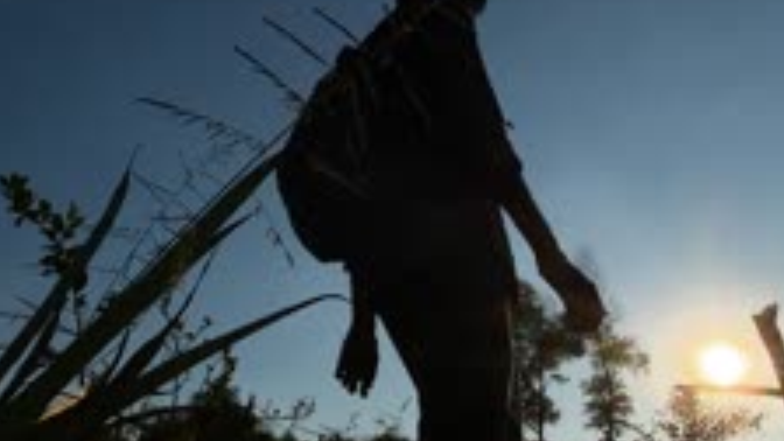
The dark shirt is at a depth of 3.3 m.
The camera sees the dark trousers at a depth of 3.2 m.
